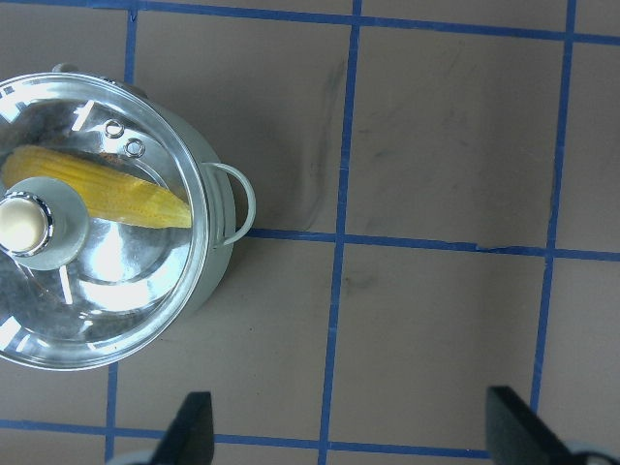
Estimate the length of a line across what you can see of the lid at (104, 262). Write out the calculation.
Actual size ≈ 23.2 cm
Edges: (104, 79), (104, 363)
Size in the image = 363 - 79 = 284 px
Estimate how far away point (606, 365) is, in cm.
51.4
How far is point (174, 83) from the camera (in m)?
0.490
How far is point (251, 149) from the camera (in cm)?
49.5
